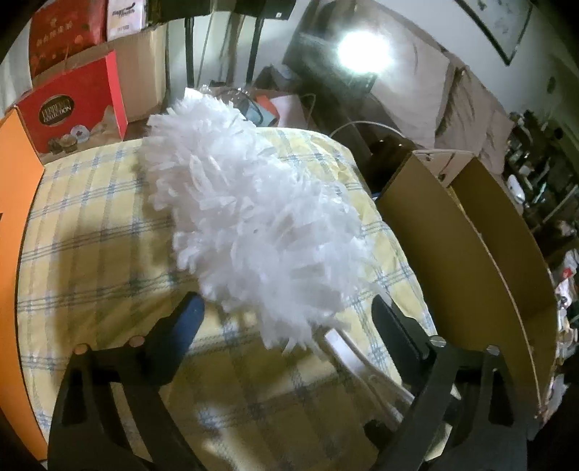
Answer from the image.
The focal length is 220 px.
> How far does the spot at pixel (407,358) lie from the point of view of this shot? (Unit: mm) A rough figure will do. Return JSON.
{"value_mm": 68}
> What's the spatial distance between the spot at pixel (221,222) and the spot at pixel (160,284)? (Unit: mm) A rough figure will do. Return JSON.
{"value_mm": 75}
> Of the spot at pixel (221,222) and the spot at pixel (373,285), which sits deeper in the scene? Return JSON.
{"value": "spot at pixel (373,285)"}
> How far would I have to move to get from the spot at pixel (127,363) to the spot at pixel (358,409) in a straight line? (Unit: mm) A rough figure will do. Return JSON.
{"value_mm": 133}
